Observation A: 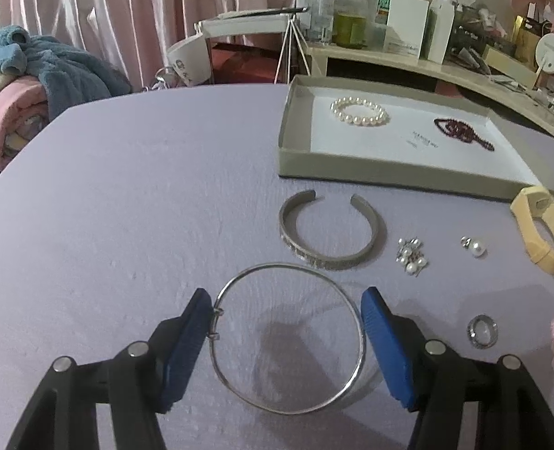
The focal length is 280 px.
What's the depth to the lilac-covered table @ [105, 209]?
208 millimetres
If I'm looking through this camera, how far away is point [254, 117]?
303 millimetres
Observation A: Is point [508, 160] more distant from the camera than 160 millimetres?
yes
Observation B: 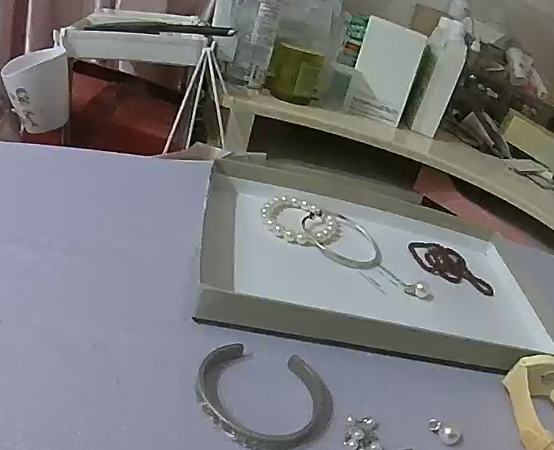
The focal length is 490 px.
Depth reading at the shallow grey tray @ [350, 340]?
290 millimetres
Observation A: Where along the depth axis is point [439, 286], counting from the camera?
154 millimetres
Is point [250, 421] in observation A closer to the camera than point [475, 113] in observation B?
yes
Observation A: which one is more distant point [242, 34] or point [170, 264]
point [242, 34]
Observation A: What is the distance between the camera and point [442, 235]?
182 millimetres
